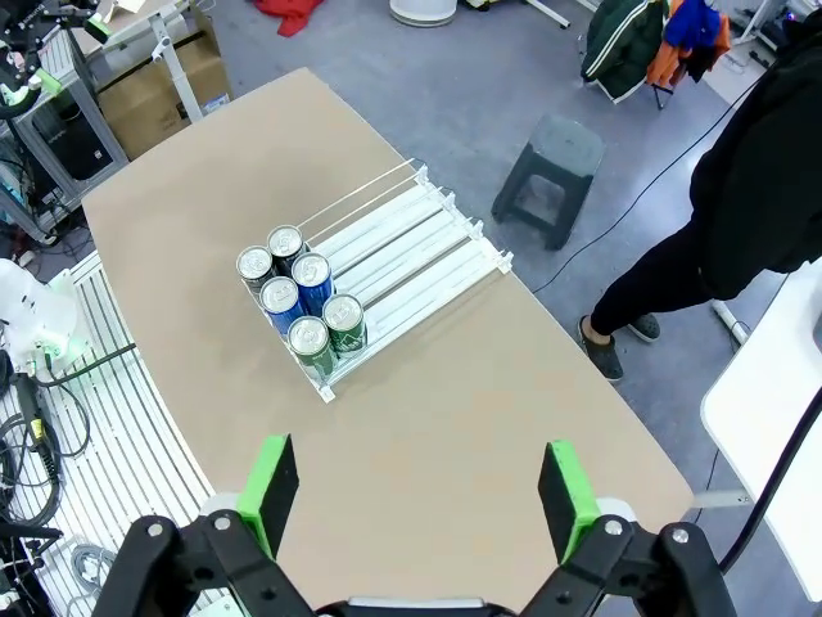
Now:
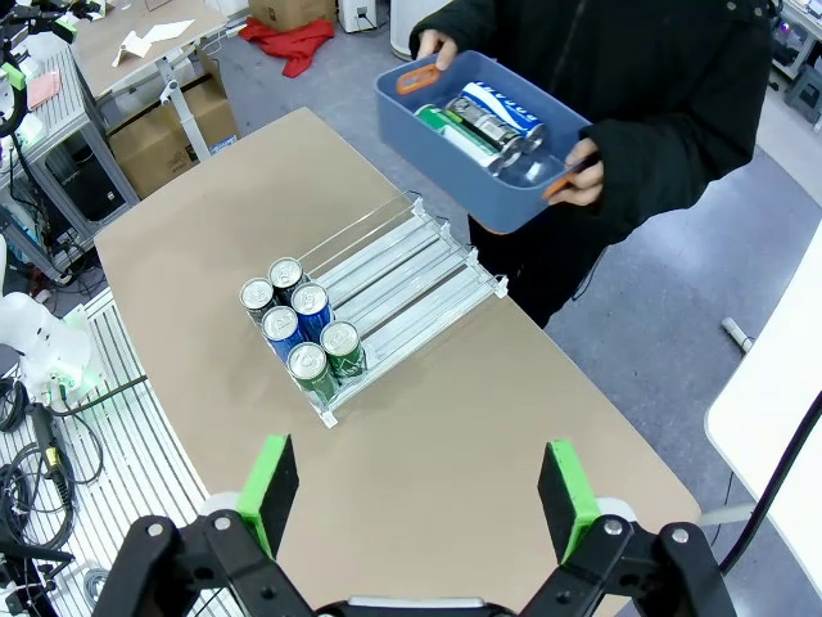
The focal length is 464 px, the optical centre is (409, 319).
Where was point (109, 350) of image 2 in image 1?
[96, 316]
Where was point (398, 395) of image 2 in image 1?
[398, 370]
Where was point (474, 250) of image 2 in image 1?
[479, 222]
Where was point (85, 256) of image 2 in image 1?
[70, 216]
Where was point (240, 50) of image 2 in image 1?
[235, 8]
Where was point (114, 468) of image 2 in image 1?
[102, 440]
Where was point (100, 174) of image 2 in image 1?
[88, 132]
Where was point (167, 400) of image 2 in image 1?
[157, 371]
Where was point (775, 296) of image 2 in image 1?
[766, 282]
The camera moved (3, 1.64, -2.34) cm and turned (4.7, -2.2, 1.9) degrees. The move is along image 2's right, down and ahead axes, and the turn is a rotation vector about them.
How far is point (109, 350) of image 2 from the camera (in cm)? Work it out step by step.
In image 1: (96, 316)
Lens distortion: too large to triangulate
Depth by eye ≈ 89.9 cm
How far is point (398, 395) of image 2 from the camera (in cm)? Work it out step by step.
In image 1: (398, 370)
Lens distortion: small
Without the rotation = (398, 370) rotated by (-4.7, 2.2, -1.9) degrees = (418, 409)
Disparity in x = 418 - 398 = 20 px
Pixels from centre = 418 - 409 = 9 px
Depth = (focal length * move right - pixels from centre * move ahead) / disparity = (464 * 3 - 9 * (-2.34)) / 20 = (1392 - (-21.06)) / 20 = 1413.06 / 20 = 70.7 cm
